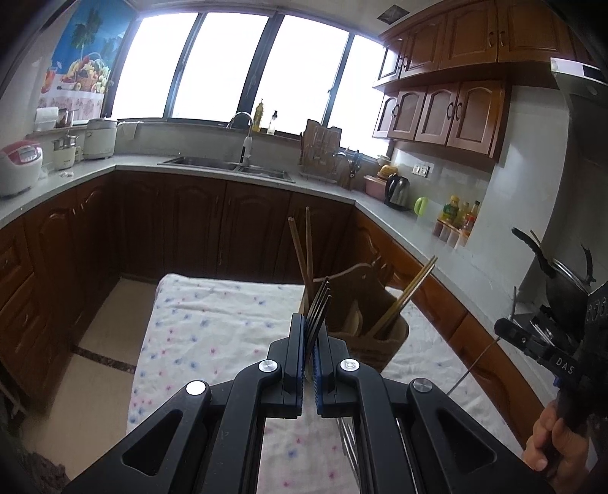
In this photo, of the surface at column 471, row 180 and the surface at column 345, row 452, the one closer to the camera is the surface at column 345, row 452.
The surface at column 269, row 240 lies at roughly 1.24 meters from the camera.
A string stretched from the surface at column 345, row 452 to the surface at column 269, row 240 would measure 1.09 meters.
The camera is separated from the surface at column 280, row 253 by 1.28 meters.
